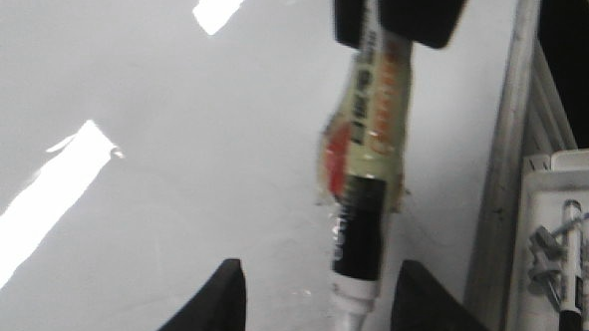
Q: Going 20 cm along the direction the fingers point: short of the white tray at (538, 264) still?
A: yes
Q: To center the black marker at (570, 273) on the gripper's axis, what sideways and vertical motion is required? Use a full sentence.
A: To line the gripper up with the black marker at (570, 273) in its own frame, it should move 21 cm right and 16 cm down.
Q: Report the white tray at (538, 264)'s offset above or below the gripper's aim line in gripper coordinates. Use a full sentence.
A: The up/down move of the end effector in its own frame that lines it up with the white tray at (538, 264) is 16 cm down.
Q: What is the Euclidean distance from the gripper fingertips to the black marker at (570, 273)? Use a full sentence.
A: Measured from the fingertips, the black marker at (570, 273) is 35 cm away.
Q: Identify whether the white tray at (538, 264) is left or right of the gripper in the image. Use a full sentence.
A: In the photo, the white tray at (538, 264) is found to the right of the gripper.
